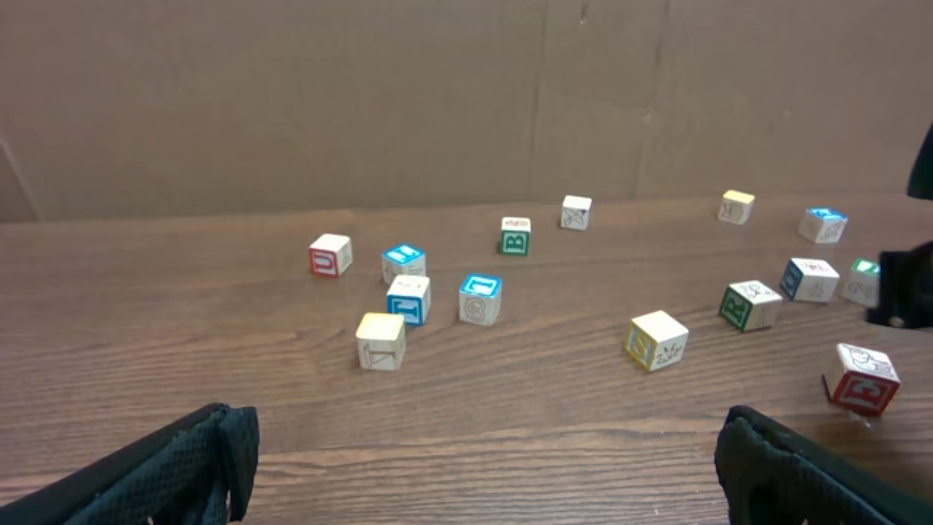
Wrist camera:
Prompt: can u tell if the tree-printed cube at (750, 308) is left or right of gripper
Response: right

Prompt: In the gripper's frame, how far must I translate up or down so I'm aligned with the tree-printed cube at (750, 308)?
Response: down: 13.0 cm

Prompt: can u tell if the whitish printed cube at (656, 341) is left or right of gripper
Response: right

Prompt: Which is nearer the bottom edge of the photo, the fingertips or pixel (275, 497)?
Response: pixel (275, 497)

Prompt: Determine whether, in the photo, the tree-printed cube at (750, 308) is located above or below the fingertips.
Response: above

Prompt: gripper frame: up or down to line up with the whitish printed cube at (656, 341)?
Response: down

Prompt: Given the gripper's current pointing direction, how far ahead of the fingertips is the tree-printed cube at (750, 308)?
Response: 26.0 cm

